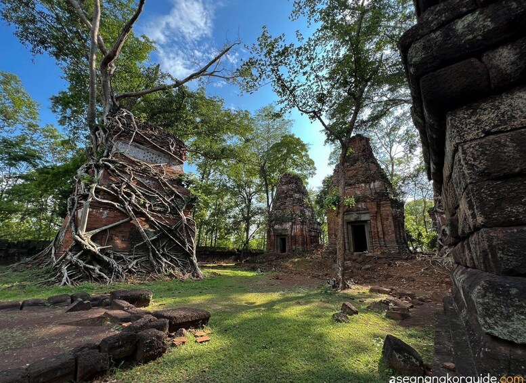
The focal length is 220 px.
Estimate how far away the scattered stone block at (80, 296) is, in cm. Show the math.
Opposite edges: (70, 298), (90, 295)
True size ≈ 36.1 cm
Apparent size = √((90 − 70)² + (298 − 295)²) = 20 px
Depth = focal length × true size / apparent size = 220 × 36.1 / 20 = 397.1 cm
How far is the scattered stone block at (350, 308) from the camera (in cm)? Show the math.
Opposite edges: (342, 304), (358, 313)
True size ≈ 33.1 cm
Apparent size = √((358 − 342)² + (313 − 304)²) = 18 px
Depth = focal length × true size / apparent size = 220 × 33.1 / 18 = 404.6 cm
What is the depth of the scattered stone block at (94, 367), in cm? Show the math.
Opposite edges: (76, 365), (109, 365)
True size ≈ 27.1 cm
Apparent size = 109 − 76 = 33 px
Depth = focal length × true size / apparent size = 220 × 27.1 / 33 = 180.7 cm
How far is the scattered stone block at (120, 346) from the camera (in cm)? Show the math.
Opposite edges: (100, 350), (138, 338)
True size ≈ 36.8 cm
Apparent size = √((138 − 100)² + (350 − 338)²) = 40 px
Depth = focal length × true size / apparent size = 220 × 36.8 / 40 = 202.4 cm
